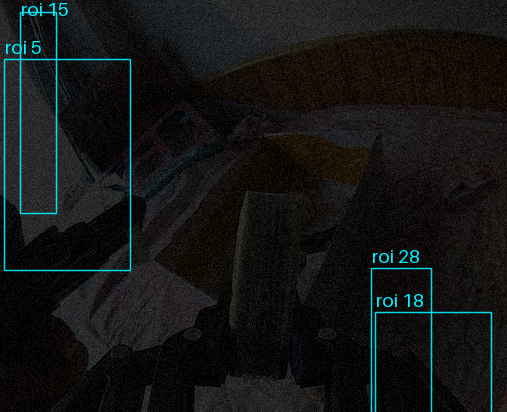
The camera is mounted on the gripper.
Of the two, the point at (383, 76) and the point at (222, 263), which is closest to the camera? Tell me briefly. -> The point at (222, 263), I think.
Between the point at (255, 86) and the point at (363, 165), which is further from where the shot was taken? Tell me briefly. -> The point at (255, 86) sits farther back.
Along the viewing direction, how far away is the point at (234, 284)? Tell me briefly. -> Maybe 8.7 cm.
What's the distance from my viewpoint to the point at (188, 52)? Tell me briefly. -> Around 74.8 cm.
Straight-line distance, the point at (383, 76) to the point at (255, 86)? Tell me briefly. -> Roughly 41.5 cm.
